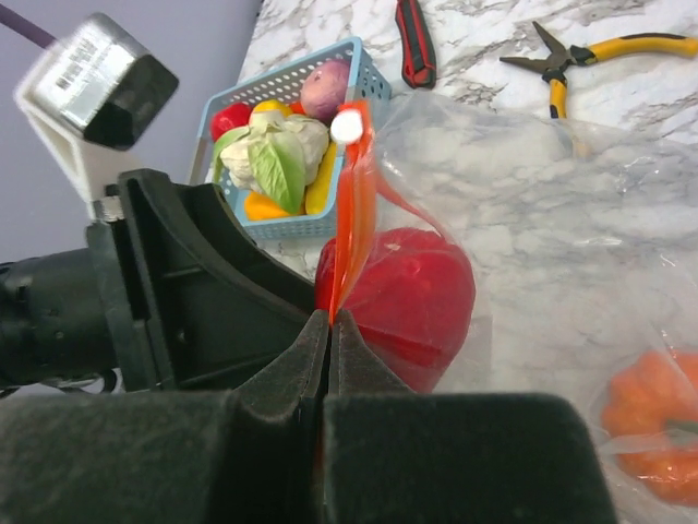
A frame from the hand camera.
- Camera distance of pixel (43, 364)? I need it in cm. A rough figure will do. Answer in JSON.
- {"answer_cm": 17}
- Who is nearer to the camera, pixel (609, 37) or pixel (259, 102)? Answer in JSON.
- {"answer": "pixel (609, 37)"}
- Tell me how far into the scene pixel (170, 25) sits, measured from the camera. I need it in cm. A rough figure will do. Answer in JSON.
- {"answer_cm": 73}
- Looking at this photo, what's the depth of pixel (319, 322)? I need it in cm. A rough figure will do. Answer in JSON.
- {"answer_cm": 13}
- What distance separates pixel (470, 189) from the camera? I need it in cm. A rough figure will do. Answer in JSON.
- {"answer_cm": 42}
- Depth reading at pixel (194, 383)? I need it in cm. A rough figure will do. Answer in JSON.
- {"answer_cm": 15}
